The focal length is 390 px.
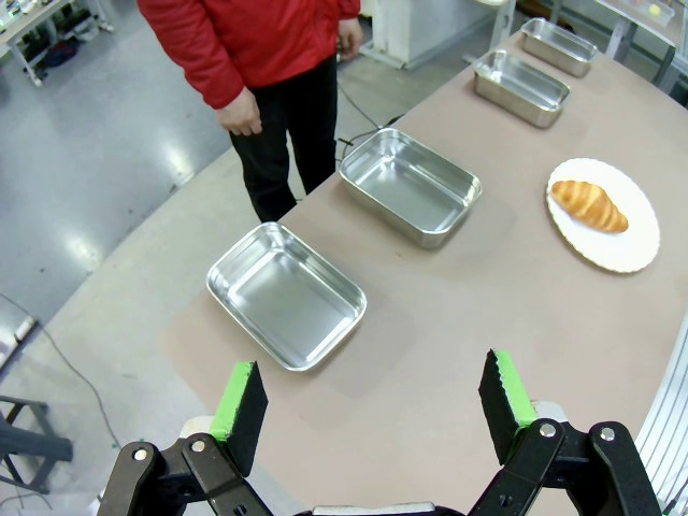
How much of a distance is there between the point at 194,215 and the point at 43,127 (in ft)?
6.288

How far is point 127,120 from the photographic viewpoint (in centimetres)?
211.5

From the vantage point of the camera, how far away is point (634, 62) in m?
2.269

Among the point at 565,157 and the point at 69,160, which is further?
the point at 69,160

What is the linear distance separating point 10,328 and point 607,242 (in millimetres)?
2391

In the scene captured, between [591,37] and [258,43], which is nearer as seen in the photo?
[258,43]

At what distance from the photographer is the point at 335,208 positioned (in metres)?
0.578

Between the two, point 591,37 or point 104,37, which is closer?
point 591,37

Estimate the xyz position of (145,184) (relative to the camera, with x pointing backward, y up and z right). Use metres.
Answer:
(-1.839, 0.416, -1.042)

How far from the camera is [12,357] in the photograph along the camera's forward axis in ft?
4.620

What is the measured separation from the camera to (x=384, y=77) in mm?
2079

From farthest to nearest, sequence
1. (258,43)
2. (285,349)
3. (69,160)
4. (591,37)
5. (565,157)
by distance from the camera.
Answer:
1. (591,37)
2. (69,160)
3. (258,43)
4. (565,157)
5. (285,349)

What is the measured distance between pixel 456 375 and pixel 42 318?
76.49 inches

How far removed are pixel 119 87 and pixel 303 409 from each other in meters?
2.876

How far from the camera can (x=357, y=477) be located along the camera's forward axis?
0.401m

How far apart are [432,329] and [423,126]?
36.9 centimetres

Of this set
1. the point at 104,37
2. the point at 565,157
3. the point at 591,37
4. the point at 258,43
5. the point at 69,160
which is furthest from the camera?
the point at 104,37

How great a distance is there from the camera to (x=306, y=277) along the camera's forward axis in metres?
0.523

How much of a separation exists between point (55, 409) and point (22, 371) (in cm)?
32.1

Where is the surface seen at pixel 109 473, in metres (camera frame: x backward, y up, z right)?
(-1.178, -0.824, -0.924)

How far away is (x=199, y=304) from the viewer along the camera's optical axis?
516 mm

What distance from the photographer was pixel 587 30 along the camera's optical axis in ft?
8.303

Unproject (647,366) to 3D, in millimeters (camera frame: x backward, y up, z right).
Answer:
(-427, -147, 436)
